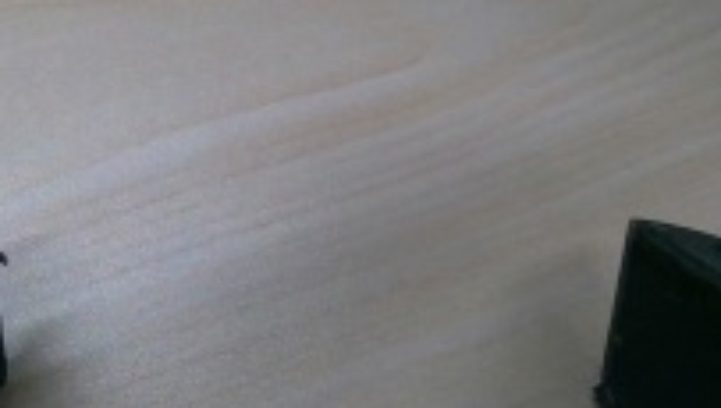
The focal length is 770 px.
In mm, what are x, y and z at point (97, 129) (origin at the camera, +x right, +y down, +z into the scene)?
(-42, -12, 118)

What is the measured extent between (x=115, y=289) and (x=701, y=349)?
0.237 feet

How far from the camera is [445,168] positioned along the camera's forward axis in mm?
123

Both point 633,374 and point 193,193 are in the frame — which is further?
point 193,193

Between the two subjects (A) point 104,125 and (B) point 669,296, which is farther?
(A) point 104,125

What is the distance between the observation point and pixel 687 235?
3.53 inches

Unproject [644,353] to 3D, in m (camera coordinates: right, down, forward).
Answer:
(0.031, 0.017, 0.090)

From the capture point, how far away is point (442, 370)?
4.19 inches

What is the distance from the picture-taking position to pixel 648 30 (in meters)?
0.142

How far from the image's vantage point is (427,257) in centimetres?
11.5

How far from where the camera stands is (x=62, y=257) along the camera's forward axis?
0.350 ft

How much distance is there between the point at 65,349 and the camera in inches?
3.94

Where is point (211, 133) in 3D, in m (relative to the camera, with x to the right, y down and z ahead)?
(-0.024, -0.011, 0.121)

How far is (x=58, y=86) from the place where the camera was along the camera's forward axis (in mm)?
121

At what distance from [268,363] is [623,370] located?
4.4cm

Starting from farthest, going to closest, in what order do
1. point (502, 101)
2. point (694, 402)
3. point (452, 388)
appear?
point (502, 101) > point (452, 388) > point (694, 402)

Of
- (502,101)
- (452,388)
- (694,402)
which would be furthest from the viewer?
(502,101)

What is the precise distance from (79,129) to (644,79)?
0.093 meters

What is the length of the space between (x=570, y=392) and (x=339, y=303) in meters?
0.033

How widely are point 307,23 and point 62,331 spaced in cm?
6.7

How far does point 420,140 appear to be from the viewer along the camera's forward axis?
0.410 ft

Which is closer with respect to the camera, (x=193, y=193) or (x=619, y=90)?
(x=193, y=193)

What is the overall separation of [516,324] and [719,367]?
3.4cm
